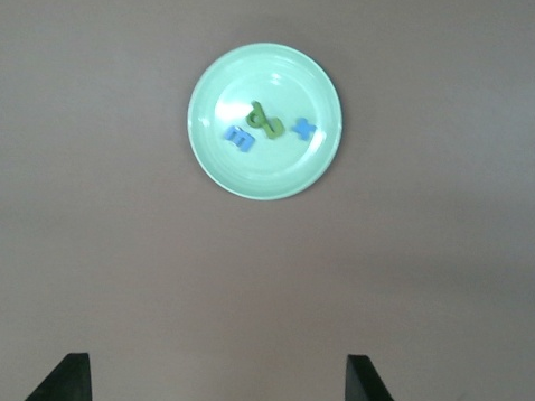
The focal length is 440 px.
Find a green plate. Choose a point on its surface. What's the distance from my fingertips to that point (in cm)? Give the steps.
Where the fingertips would meet: pixel (218, 379), depth ~ 16.4 cm
Green plate: pixel (275, 76), depth ~ 57.0 cm
Ahead = object depth - fingertip depth = 57.0 - 16.4 = 40.6 cm
Right of the fingertips ~ 5.1 cm
Down from the fingertips ~ -24.4 cm
Distance = sqrt(ahead**2 + right**2 + down**2) = sqrt(40.6**2 + 5.1**2 + (-24.4)**2) = 47.6 cm
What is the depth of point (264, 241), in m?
0.618
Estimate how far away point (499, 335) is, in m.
0.602
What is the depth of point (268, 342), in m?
0.643
